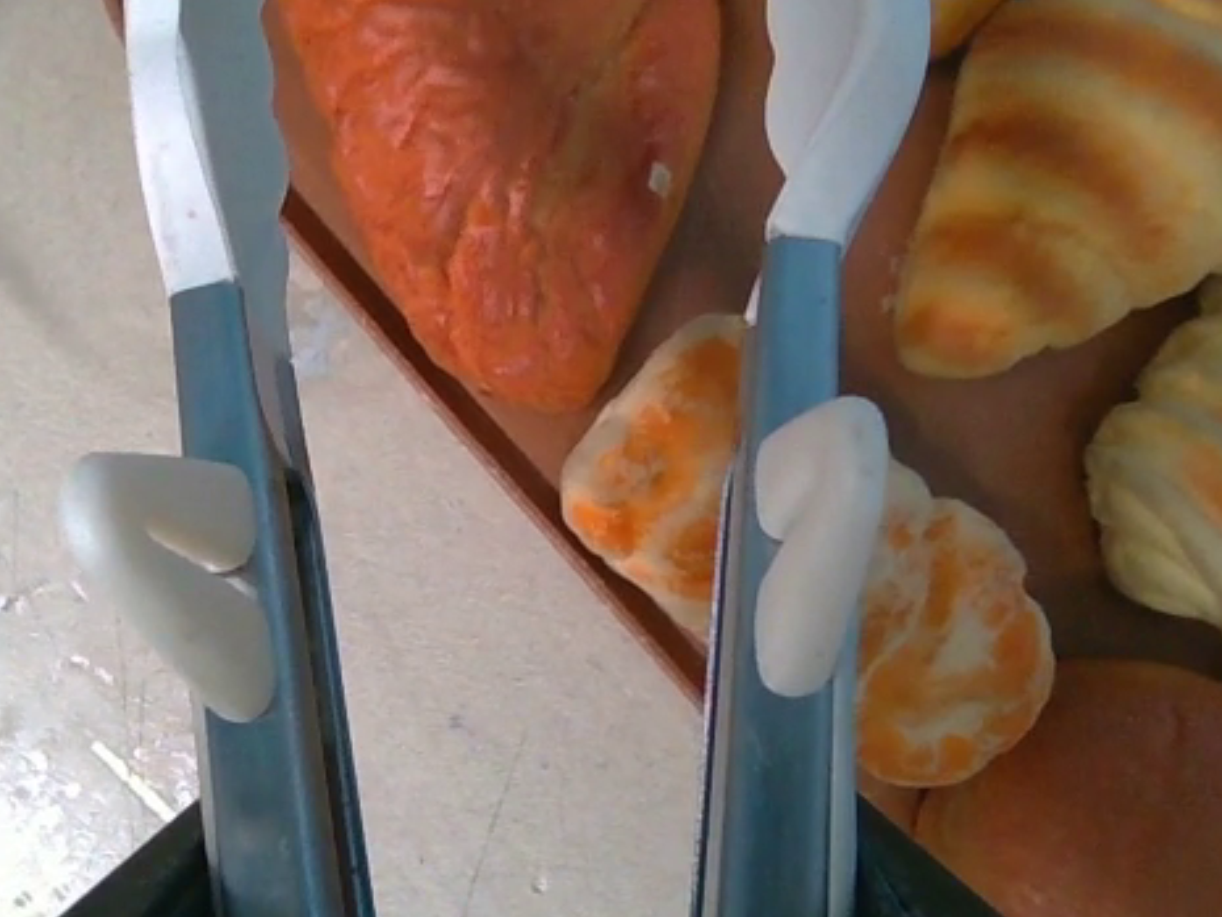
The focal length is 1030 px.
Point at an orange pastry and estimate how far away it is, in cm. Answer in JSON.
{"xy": [484, 109], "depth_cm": 20.4}
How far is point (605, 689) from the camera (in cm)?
24.8
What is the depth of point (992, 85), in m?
0.234
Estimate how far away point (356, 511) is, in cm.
24.2
